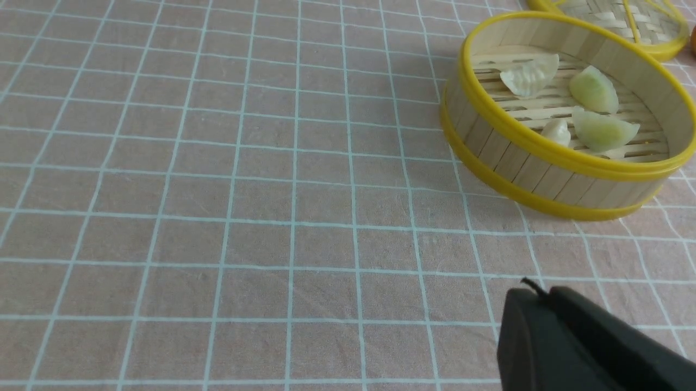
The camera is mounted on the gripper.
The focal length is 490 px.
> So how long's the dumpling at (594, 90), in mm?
52 millimeters
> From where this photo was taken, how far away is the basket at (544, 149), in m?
0.374 meters
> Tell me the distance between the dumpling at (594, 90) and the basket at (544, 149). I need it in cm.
13.3 centimeters
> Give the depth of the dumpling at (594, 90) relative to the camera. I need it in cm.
46.0 centimeters
